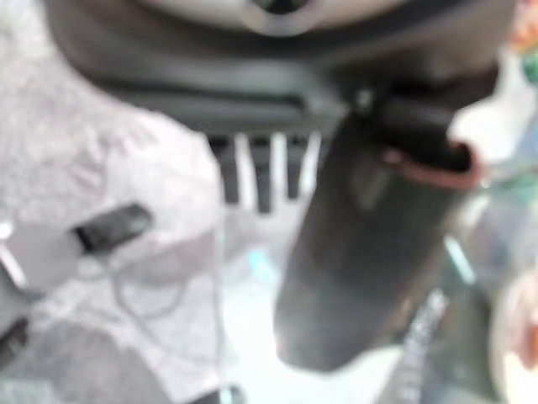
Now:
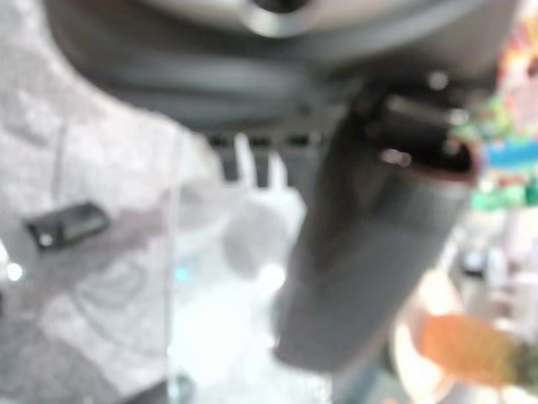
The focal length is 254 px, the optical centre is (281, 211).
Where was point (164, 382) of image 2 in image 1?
[216, 391]
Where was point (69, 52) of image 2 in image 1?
on the gripper
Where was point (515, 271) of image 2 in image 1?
out of view
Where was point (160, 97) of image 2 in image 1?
on the gripper
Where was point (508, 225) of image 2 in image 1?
out of view
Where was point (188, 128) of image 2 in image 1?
on the gripper
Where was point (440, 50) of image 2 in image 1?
on the gripper
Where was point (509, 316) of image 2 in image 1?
out of view
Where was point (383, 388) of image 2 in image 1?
out of view
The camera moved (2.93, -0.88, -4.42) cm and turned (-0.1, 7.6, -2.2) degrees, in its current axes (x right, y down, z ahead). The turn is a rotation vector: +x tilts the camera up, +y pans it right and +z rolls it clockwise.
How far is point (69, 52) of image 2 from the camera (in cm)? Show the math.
In image 1: it moves with the camera, so can't triangulate
Depth by eye: about 5.1 cm
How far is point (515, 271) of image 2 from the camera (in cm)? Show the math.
In image 1: out of view, so can't triangulate
Depth by eye: about 68.0 cm
